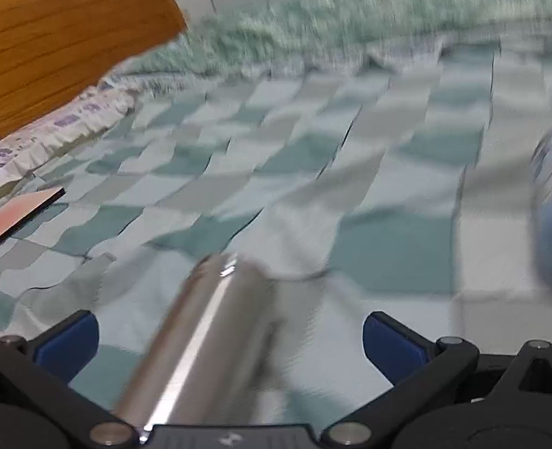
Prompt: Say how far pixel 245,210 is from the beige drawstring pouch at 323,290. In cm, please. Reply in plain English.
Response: This image doesn't seem to have a beige drawstring pouch in it.

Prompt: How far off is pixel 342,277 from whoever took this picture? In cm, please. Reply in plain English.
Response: Depth: 29.6 centimetres.

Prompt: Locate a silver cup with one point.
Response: 210,332

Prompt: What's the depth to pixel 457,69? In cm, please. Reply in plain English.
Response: Approximately 68.6 centimetres.

